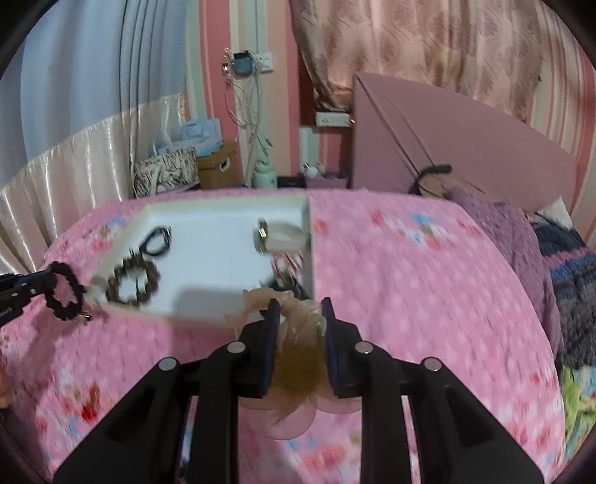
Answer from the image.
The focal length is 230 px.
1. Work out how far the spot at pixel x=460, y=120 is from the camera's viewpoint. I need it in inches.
29.8 inches or so.
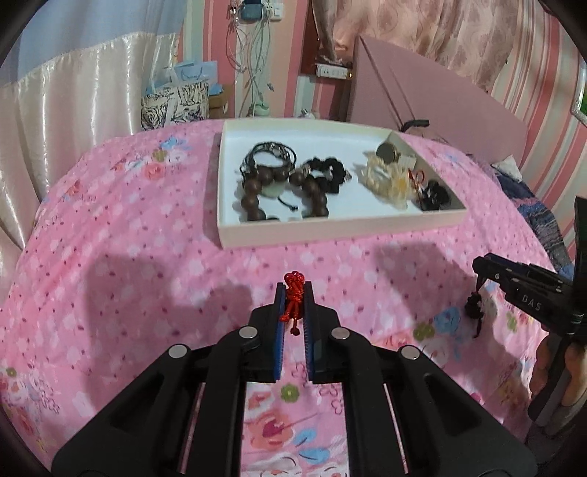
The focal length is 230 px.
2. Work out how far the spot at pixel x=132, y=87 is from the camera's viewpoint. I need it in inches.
13.7 inches or so.
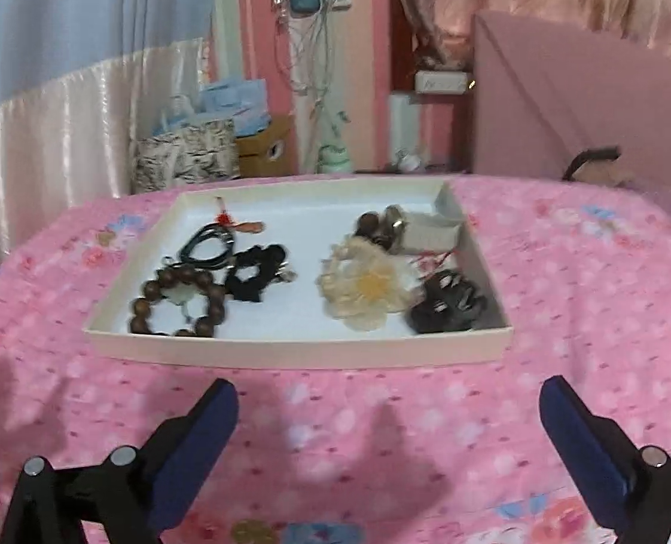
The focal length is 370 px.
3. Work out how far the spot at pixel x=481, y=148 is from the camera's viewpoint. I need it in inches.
36.2 inches or so.
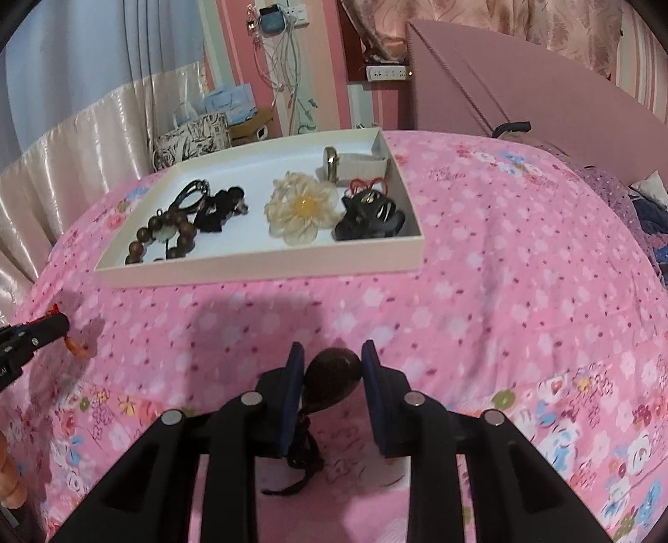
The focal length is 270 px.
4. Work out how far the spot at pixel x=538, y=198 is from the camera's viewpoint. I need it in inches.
9.6 inches or so.
